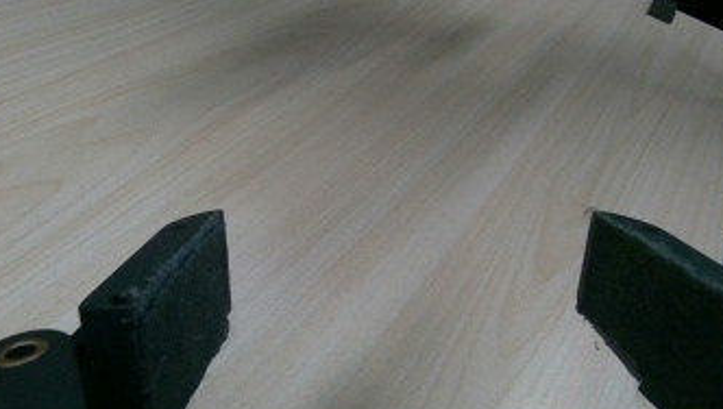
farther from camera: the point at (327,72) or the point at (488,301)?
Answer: The point at (327,72).
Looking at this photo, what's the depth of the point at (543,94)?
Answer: Approximately 282 mm.
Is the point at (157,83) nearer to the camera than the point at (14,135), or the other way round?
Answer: The point at (14,135).
